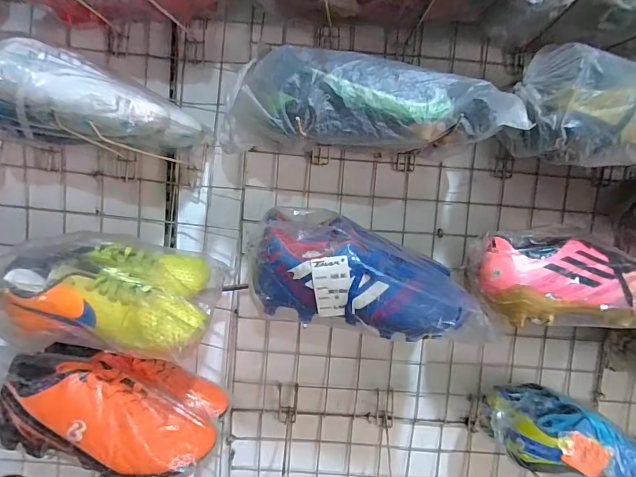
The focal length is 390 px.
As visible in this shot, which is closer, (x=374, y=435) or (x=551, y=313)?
(x=551, y=313)

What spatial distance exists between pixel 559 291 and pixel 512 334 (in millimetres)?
204

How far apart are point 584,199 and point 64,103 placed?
0.702 metres

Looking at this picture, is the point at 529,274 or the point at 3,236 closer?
the point at 529,274

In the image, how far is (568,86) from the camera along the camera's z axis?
417 millimetres

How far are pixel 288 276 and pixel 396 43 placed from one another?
385 millimetres

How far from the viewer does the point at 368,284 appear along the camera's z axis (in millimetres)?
428

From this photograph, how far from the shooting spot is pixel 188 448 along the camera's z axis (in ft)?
1.420

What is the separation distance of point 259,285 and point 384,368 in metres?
0.300

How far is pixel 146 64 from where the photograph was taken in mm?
577

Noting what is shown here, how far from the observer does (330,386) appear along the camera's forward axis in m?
0.641

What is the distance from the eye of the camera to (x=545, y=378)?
25.49 inches

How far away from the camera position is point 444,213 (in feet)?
2.004

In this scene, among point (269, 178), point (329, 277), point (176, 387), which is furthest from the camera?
point (269, 178)

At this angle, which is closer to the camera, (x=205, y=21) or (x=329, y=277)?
(x=329, y=277)

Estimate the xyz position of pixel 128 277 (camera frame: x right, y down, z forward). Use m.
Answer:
(-0.215, 0.044, 0.448)

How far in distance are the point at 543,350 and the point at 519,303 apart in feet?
0.809

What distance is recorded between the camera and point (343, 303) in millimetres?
429

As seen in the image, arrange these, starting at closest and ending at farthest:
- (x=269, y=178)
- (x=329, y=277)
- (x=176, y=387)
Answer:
(x=329, y=277) < (x=176, y=387) < (x=269, y=178)

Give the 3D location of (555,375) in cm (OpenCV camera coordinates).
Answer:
(39.0, 22.5, 64.6)

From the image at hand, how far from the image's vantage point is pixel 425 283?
451 millimetres

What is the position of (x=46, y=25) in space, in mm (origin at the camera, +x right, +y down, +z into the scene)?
(-392, -308, 568)

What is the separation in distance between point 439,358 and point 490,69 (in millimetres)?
453
